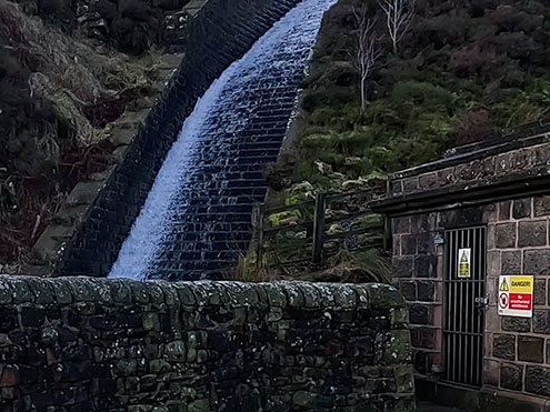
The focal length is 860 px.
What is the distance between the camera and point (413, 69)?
22437 millimetres

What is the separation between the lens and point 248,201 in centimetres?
1792

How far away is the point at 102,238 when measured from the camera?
53.7 ft

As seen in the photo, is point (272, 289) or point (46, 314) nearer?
point (46, 314)

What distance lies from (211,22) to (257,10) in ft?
12.0

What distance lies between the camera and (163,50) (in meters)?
23.9

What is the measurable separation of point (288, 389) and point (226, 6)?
69.3 feet

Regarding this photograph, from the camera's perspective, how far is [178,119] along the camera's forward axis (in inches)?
849

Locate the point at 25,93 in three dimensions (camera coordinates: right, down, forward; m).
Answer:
(-5.11, -2.29, 17.61)

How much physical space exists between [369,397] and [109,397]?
283 cm

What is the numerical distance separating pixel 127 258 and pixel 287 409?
30.1ft

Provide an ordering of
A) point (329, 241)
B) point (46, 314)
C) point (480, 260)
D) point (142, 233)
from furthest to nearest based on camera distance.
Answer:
point (142, 233)
point (329, 241)
point (480, 260)
point (46, 314)

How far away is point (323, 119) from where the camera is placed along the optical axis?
20832 mm

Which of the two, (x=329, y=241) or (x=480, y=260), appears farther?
(x=329, y=241)

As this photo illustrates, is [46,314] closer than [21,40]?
Yes

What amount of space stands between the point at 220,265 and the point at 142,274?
150 centimetres

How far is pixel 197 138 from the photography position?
2096 cm

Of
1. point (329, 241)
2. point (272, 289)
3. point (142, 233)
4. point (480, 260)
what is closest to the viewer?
point (272, 289)

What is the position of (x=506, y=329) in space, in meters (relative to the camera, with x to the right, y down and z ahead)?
(2.36, 1.26, 8.76)

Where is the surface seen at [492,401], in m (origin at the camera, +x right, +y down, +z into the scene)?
(2.25, 2.02, 8.84)

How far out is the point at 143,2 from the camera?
84.2 feet

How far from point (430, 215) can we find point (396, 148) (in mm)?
9198

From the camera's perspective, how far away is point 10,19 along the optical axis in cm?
2099
